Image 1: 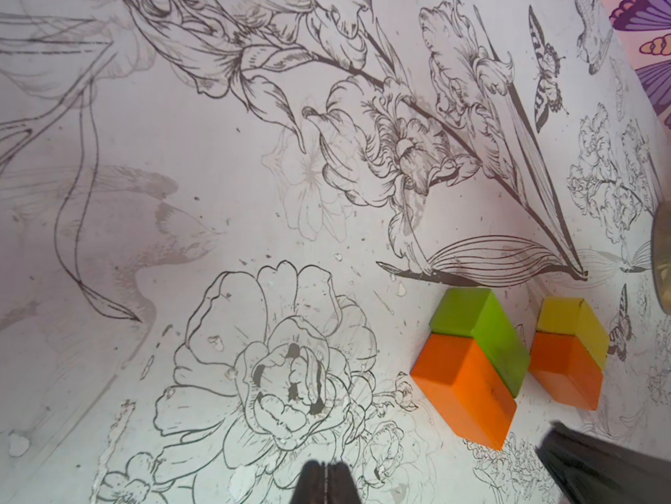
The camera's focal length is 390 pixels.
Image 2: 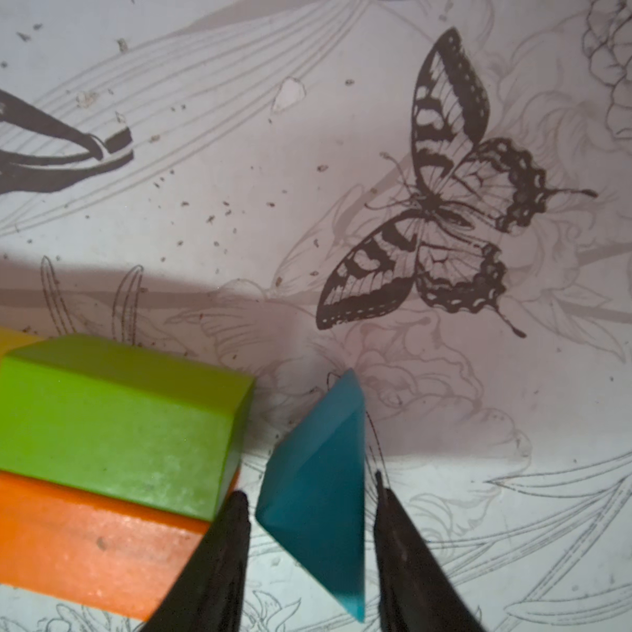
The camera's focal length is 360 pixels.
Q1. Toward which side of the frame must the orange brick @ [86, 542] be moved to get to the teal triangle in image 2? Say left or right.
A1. right

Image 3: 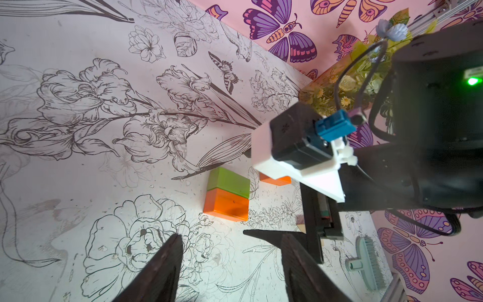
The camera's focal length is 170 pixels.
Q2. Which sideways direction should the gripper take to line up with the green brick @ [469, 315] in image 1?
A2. right

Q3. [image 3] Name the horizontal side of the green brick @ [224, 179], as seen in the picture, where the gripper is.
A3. right

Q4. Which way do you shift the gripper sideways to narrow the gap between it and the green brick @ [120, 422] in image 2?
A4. left

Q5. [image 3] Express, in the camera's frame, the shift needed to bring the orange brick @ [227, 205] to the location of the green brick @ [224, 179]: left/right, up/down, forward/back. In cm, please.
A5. left: 0.5 cm, up: 3.2 cm, forward: 1.1 cm

